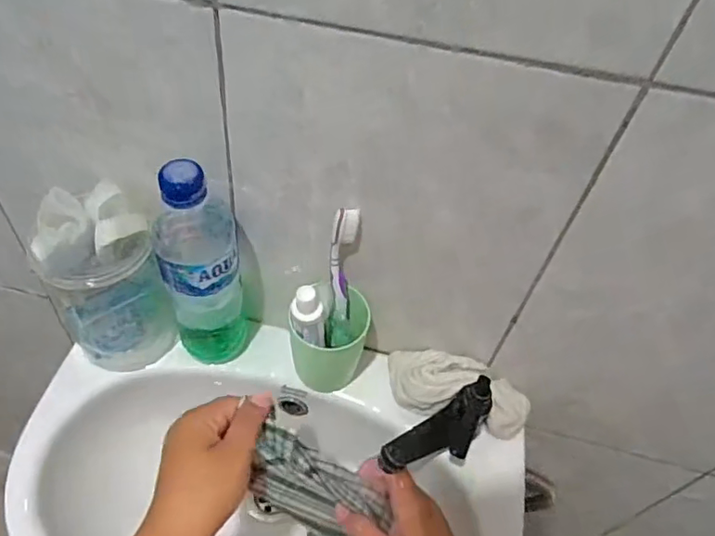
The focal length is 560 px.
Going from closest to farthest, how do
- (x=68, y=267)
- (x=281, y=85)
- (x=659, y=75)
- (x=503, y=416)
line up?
(x=659, y=75), (x=281, y=85), (x=68, y=267), (x=503, y=416)

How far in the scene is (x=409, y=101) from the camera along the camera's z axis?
35.3 cm

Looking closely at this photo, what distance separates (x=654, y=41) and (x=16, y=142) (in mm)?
463

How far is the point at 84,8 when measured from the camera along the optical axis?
35.7 cm

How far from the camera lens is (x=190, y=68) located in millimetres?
370

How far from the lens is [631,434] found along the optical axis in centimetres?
54.7

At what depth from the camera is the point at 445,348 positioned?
0.541 m

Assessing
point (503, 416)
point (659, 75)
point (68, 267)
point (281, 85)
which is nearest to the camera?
point (659, 75)

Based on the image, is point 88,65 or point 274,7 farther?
point 88,65

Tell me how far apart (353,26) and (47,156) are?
293 millimetres

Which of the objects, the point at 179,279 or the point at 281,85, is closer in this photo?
the point at 281,85

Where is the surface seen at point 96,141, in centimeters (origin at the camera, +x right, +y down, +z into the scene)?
(-20.6, -10.0, 42.9)

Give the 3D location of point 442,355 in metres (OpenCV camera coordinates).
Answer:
(0.078, 0.081, 0.523)

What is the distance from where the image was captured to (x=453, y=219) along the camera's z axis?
419 millimetres

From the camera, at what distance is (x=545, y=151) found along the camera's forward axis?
1.174 ft

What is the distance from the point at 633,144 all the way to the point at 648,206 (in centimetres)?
5.2

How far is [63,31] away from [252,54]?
0.457ft

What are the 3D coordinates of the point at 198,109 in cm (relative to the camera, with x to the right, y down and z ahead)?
(-11.4, -11.3, 39.3)

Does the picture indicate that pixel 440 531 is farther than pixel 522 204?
Yes

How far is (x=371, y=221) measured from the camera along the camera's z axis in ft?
1.434

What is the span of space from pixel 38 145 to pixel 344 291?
0.931 feet

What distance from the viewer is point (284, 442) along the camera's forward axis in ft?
1.291

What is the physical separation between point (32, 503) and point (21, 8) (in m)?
0.386
